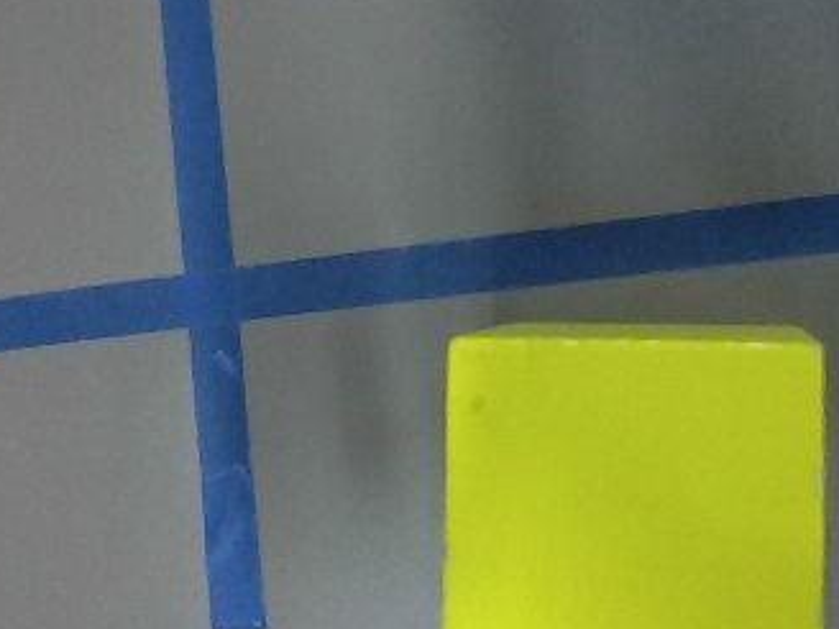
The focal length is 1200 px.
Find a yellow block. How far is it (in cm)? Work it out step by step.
Pixel: (635, 530)
Edge pixels: (446, 533), (825, 539)
Span in pixels = sqrt((825 - 446)^2 + (539 - 533)^2) = 379 px
Real span: about 5.3 cm
Depth = focal length * real span / span in pixels = 1200 * 5.3 / 379 = 16.8 cm
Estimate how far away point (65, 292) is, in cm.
24.0
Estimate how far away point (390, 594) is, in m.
0.230
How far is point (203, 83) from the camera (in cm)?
23.6
